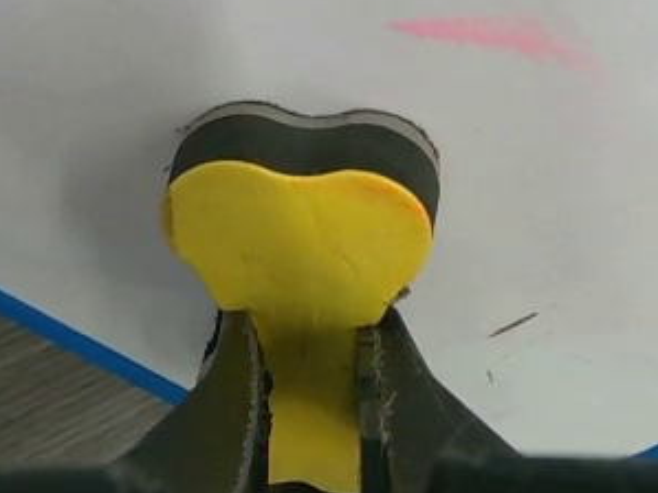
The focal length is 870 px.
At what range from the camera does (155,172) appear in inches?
5.43

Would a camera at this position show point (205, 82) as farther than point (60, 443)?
No

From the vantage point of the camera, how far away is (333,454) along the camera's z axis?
5.44 inches

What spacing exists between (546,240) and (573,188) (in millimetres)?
11

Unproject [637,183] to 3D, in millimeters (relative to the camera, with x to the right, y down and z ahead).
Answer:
(48, -10, 134)

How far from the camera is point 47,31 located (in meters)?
0.121

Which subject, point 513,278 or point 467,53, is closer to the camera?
point 467,53

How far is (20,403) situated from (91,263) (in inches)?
2.35

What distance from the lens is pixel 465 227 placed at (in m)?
0.142

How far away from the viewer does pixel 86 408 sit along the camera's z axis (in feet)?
0.651

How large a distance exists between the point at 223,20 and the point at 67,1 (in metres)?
0.021

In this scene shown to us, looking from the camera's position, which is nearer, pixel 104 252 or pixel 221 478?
pixel 221 478

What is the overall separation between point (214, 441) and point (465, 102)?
0.210 feet

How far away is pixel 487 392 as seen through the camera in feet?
0.545

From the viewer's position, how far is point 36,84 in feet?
0.418

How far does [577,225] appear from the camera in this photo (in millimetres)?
140

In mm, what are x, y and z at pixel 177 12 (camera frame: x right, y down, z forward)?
(-21, -32, 118)
